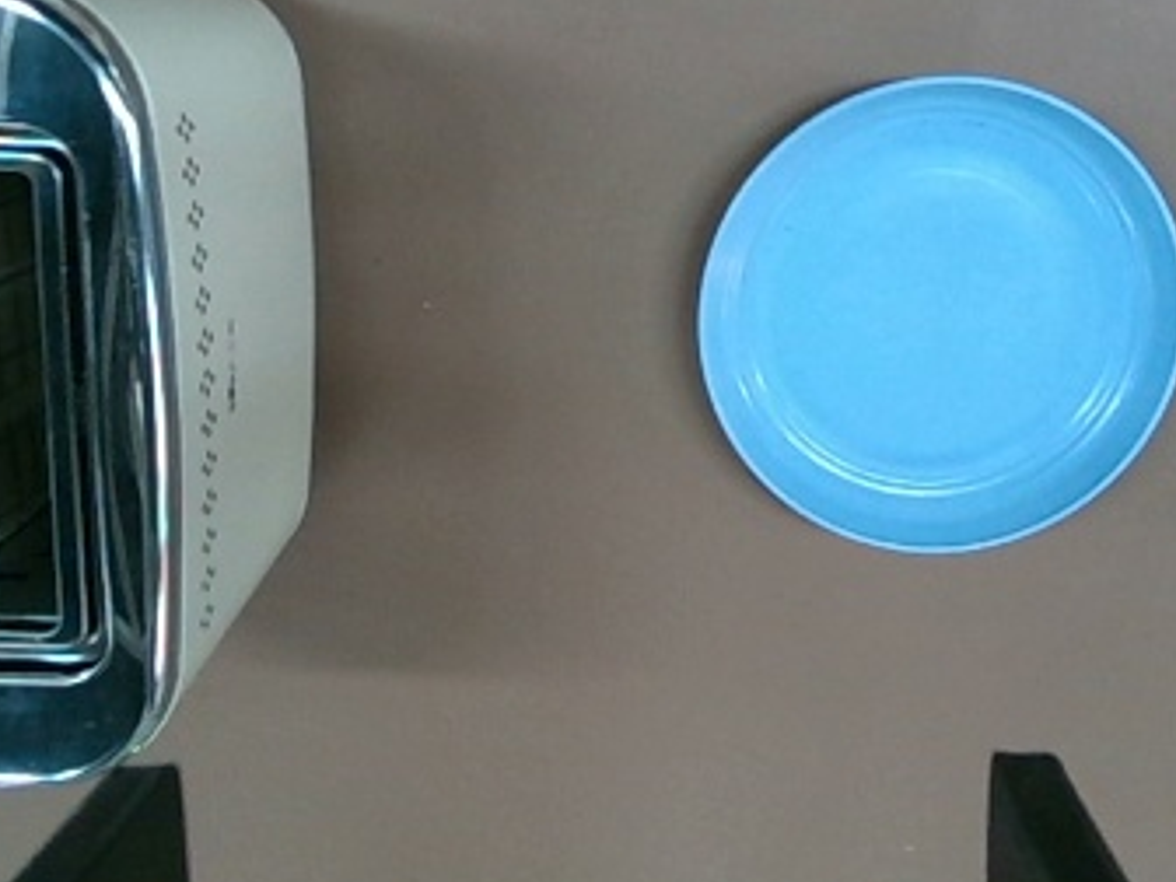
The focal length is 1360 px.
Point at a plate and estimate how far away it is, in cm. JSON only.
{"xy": [946, 295], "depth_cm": 56.2}
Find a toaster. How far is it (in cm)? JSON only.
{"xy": [54, 148], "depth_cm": 36.8}
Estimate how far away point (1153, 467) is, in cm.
58.6
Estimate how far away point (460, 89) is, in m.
0.547
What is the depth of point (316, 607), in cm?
59.5
